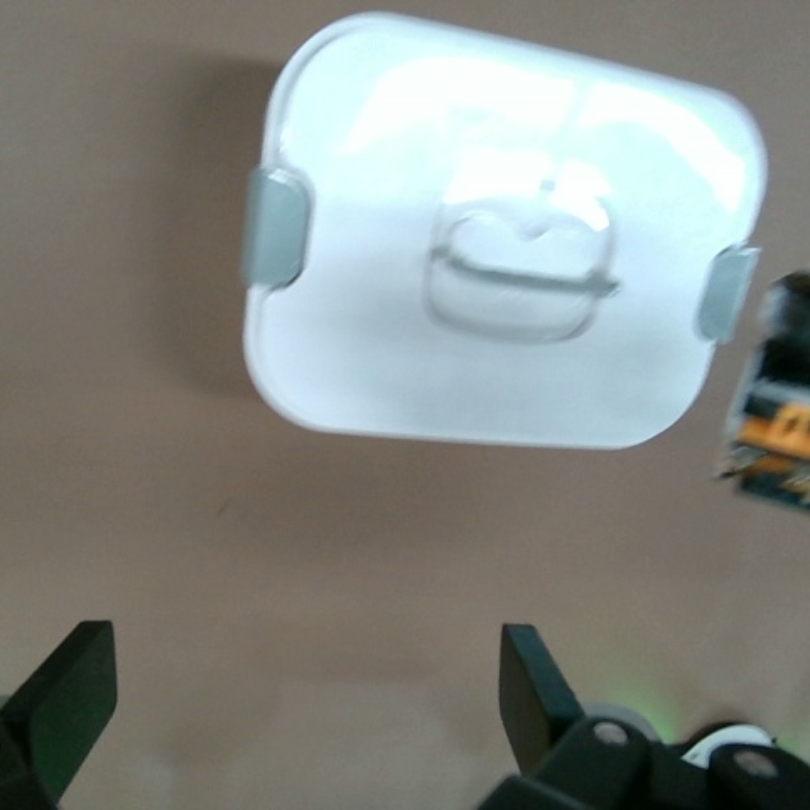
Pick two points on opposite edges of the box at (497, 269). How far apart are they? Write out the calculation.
Real size: about 24.0 cm
Edge pixels: (478, 442), (524, 43)
Size in pixels = sqrt((524 - 478)^2 + (442 - 43)^2) = 402 px
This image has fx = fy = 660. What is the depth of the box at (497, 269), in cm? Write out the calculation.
Depth = focal length * real size / size in pixels = 660 * 24.0 / 402 = 39.4 cm
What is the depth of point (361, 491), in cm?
60.8
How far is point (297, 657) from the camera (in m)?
0.654
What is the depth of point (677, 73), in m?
0.545
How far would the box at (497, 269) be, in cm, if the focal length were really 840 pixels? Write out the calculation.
Depth = focal length * real size / size in pixels = 840 * 24.0 / 402 = 50.1 cm
